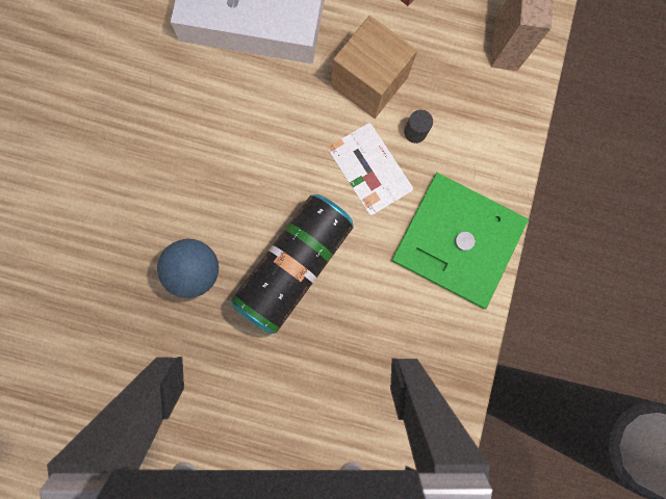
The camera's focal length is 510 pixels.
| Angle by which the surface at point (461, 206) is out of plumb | 90 degrees |
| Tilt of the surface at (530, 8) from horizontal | 0 degrees |
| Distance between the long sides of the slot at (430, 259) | 9 mm |
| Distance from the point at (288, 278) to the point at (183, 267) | 95 mm |
